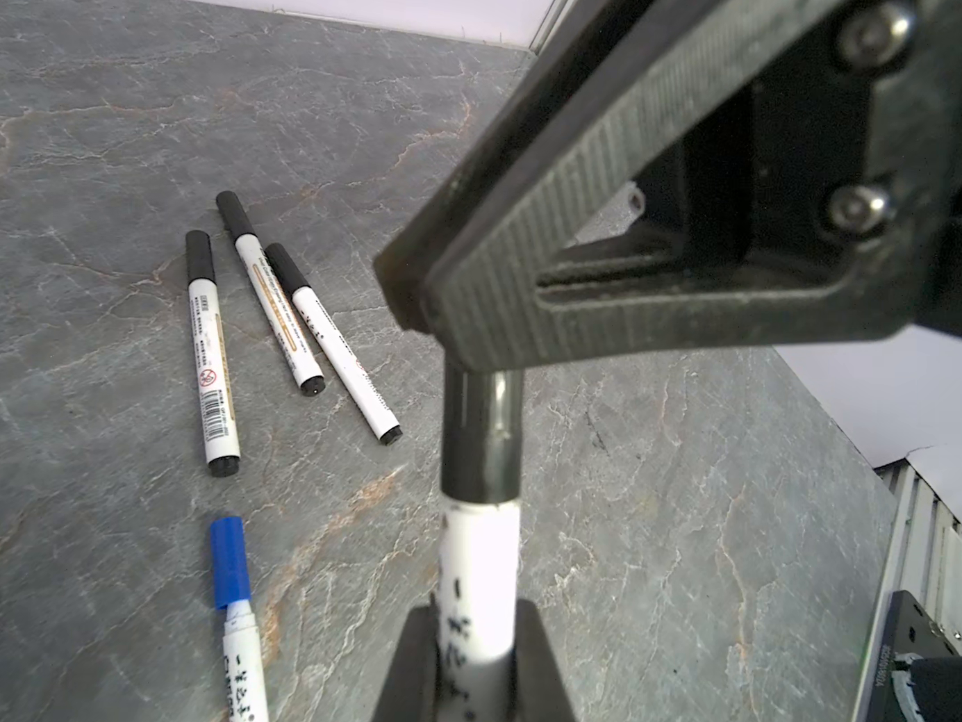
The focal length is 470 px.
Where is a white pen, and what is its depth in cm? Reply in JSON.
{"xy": [294, 283], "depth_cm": 28.5}
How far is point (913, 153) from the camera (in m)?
0.063
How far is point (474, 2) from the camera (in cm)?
59.4
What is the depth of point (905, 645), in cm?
38.8
